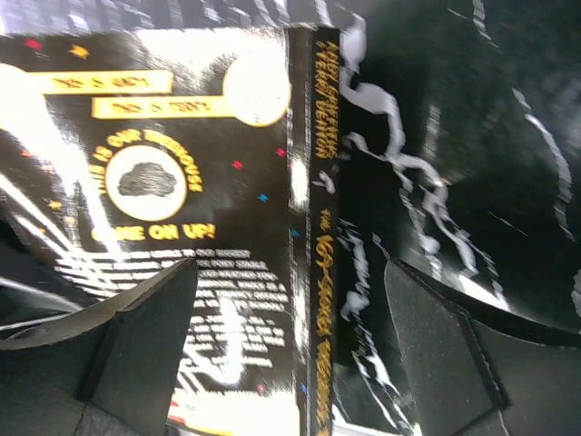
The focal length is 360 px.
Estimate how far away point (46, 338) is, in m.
0.071
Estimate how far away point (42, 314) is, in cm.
16.7
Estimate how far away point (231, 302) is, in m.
0.154
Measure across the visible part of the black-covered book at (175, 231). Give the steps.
Actual span ≈ 13.7 cm
Edges: (16, 231), (334, 231)
Apparent span = 334 − 16 = 318 px
